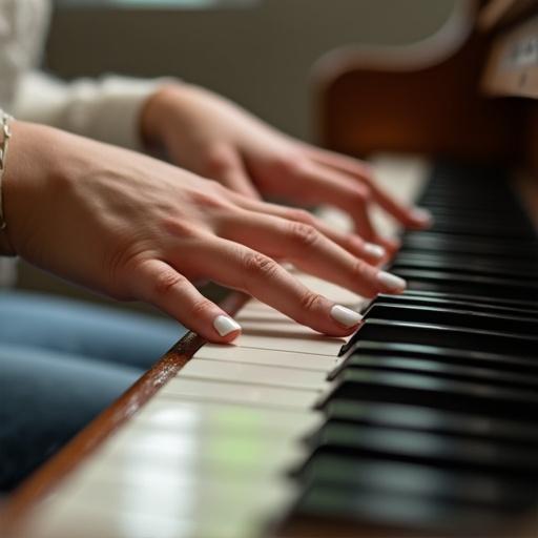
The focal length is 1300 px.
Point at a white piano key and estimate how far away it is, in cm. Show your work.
Location: (194, 460)
Edge pixels: (87, 467), (306, 456)
Apparent size = √((306 - 87)² + (467 - 456)²) = 219 px
Real size ≈ 5.0 cm
Depth = focal length × real size / apparent size = 1300 × 5.0 / 219 = 29.7 cm
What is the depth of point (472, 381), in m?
0.333
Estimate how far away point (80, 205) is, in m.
0.381
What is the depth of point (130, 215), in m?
0.388
